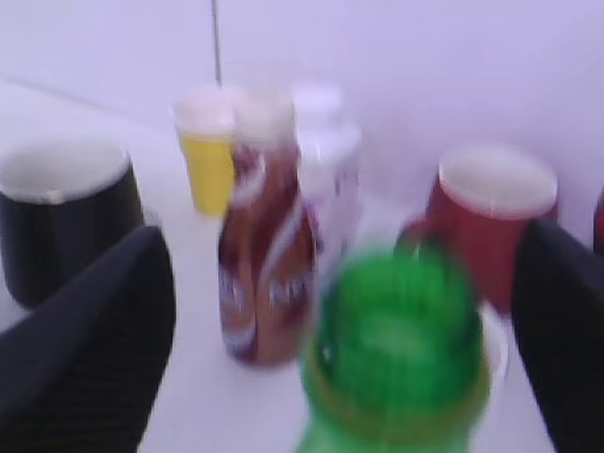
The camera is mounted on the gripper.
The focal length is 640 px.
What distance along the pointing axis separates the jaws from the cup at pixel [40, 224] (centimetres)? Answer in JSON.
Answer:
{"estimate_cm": 22.4}
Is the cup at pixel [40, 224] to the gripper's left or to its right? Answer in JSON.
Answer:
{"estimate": "left"}
